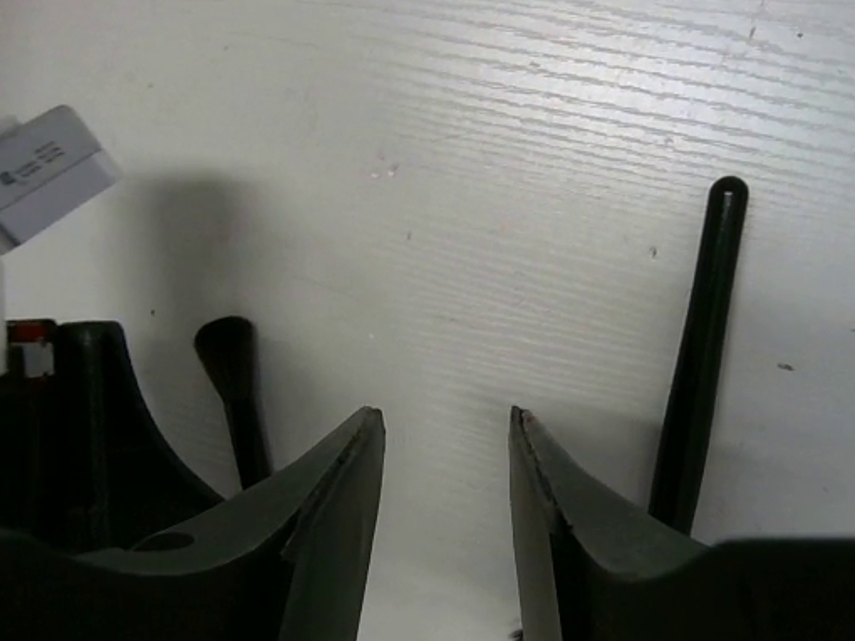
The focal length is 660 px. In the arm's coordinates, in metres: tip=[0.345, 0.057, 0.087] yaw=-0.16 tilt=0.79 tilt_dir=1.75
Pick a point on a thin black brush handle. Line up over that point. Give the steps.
Thin black brush handle: at (691, 405)
Where the gripper would land: (528, 369)
Gap right in the picture: about 0.053 m
Gap up in the picture: about -0.007 m
Picture right, in the arm's axes = (cos(yaw), sin(yaw)) = (cos(-0.16), sin(-0.16)) = (0.987, -0.159)
Picture up, in the arm's axes = (-sin(yaw), cos(yaw)) = (0.159, 0.987)
Move = gap right * picture right + gap up * picture up = 0.053 * (0.987, -0.159) + (-0.007) * (0.159, 0.987) = (0.051, -0.015) m
Target = tip + move = (0.345, 0.057) + (0.051, -0.015) = (0.396, 0.042) m
Length of the move = sqrt(0.051^2 + (-0.015)^2) = 0.053 m
Already lined up (within 0.02 m)? 0.053 >= 0.02, so no
